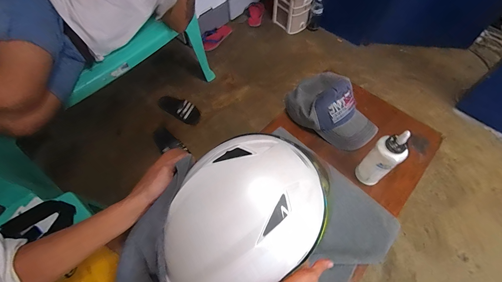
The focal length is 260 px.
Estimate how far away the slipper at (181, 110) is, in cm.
138.4
